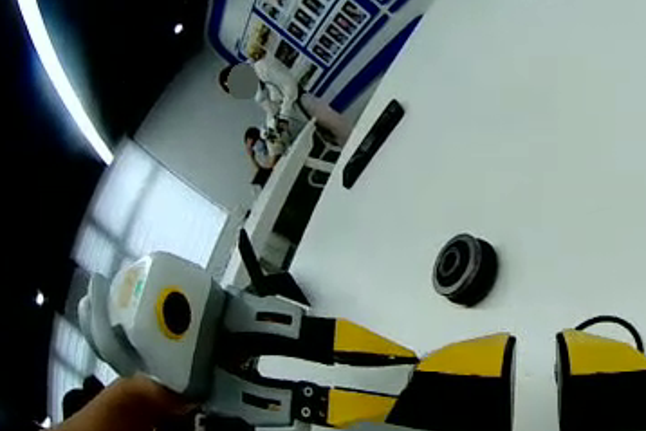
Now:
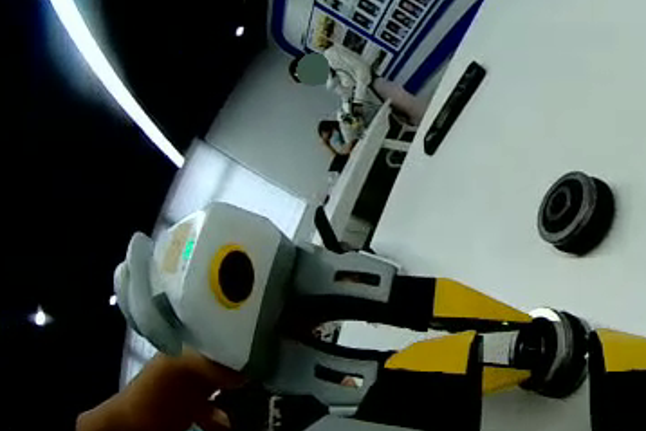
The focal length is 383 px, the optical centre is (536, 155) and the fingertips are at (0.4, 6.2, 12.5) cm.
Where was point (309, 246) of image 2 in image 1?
[235, 290]
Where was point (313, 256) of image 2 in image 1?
[238, 300]
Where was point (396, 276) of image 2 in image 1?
[304, 317]
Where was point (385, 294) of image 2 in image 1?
[295, 332]
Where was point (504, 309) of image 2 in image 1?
[392, 346]
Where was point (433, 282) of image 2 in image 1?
[334, 322]
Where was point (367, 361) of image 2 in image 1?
[284, 390]
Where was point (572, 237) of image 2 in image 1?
[461, 291]
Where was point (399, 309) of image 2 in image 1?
[307, 345]
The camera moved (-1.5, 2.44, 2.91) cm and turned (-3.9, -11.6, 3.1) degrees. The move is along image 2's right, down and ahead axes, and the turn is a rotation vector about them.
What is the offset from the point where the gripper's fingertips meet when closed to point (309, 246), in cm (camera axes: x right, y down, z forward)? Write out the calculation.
Same point in image 1: (235, 290)
Lens distortion: too large to triangulate
Depth by eye ≈ 17.8 cm
Right of the camera ≈ -12.3 cm
Down from the camera ≈ 5.0 cm
From the fingertips = (right, down, depth) − fingertips = (-12.3, 5.0, 17.8) − (0.4, 6.2, 12.5) = (-12.7, -1.2, 5.3) cm
Between the fingers? no
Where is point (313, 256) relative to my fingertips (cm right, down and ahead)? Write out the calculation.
Same point in image 1: (238, 300)
Lens distortion: too large to triangulate
Depth by eye ≈ 17.4 cm
Right of the camera ≈ -11.9 cm
Down from the camera ≈ 5.4 cm
From the fingertips = (right, down, depth) − fingertips = (-11.9, 5.4, 17.4) − (0.4, 6.2, 12.5) = (-12.3, -0.8, 4.9) cm
Between the fingers? no
